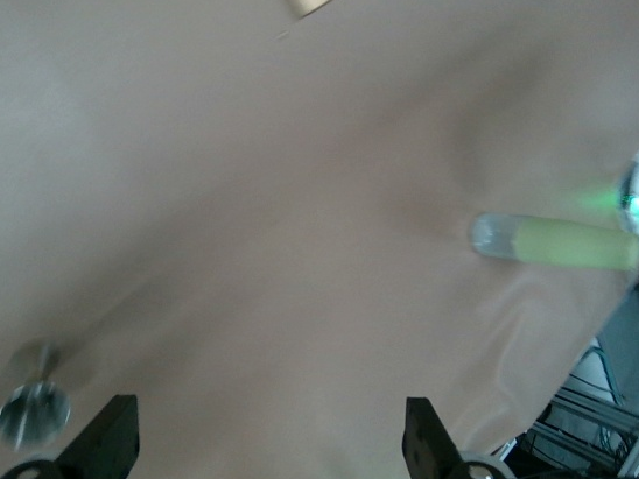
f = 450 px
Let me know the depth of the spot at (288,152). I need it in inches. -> 22.0 in
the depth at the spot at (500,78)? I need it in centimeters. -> 75.7 cm
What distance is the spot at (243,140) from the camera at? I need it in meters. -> 0.524 m
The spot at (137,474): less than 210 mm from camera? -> no
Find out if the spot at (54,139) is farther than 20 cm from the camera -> yes
